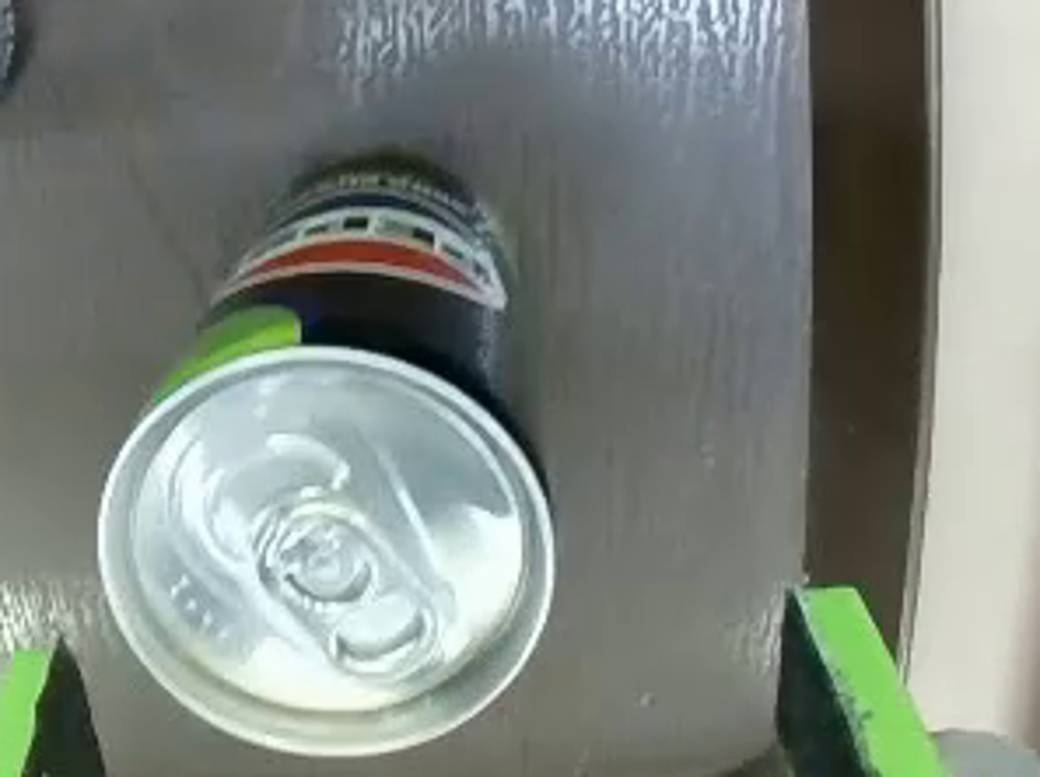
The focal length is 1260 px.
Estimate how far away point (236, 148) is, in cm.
24.6
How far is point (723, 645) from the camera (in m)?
0.27
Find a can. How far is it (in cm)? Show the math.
Position in the image: (327, 544)
Opposite edges: (103, 504), (513, 430)
Apparent size = sqrt((513 - 103)^2 + (504 - 430)^2) = 417 px
True size: about 4.6 cm
Depth = focal length * true size / apparent size = 1260 * 4.6 / 417 = 13.9 cm
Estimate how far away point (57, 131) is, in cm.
24.7
